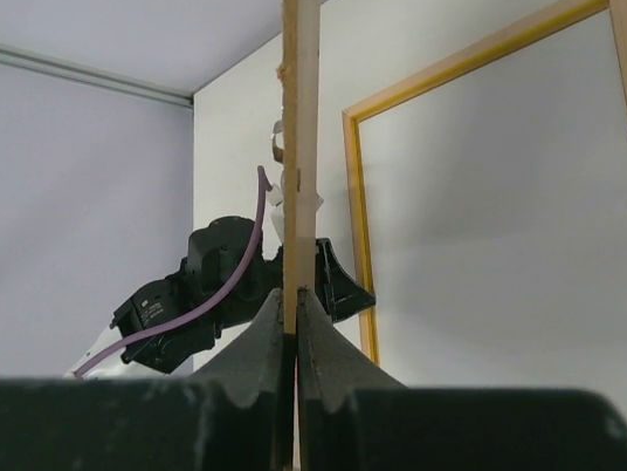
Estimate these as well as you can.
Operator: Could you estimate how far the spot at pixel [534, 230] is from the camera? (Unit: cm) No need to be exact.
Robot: 47 centimetres.
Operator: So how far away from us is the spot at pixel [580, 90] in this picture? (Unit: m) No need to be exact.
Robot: 0.46 metres.
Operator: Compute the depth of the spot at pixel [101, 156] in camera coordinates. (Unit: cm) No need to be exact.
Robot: 98 centimetres.
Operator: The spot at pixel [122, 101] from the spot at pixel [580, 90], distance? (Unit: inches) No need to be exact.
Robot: 36 inches.
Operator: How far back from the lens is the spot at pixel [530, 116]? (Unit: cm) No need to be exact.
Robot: 49 centimetres.
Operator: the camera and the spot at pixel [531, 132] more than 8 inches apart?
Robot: Yes.
